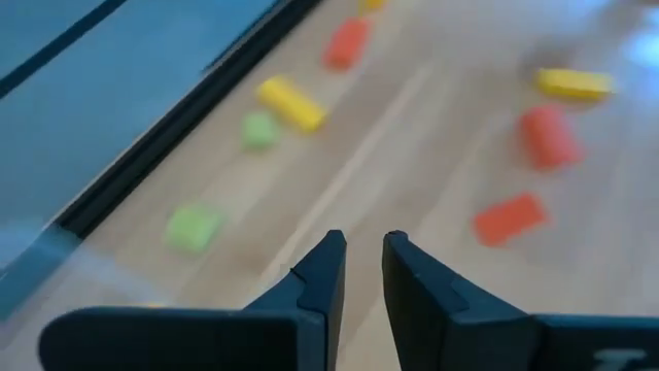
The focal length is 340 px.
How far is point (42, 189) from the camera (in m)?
1.075
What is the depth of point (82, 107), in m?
1.183
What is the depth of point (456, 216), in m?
0.322
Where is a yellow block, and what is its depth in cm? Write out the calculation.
Position in the image: (280, 96)
Opposite edges: (264, 82), (319, 126)
Size in the image = sqrt((319 - 264)^2 + (126 - 82)^2) = 70 px
Actual size: about 7.5 cm
Depth = focal length * actual size / size in the image = 340 * 7.5 / 70 = 36.4 cm
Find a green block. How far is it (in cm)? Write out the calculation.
Position in the image: (196, 223)
Opposite edges: (170, 220), (214, 234)
Size in the image = sqrt((214 - 170)^2 + (234 - 220)^2) = 46 px
Actual size: about 3.7 cm
Depth = focal length * actual size / size in the image = 340 * 3.7 / 46 = 27.3 cm
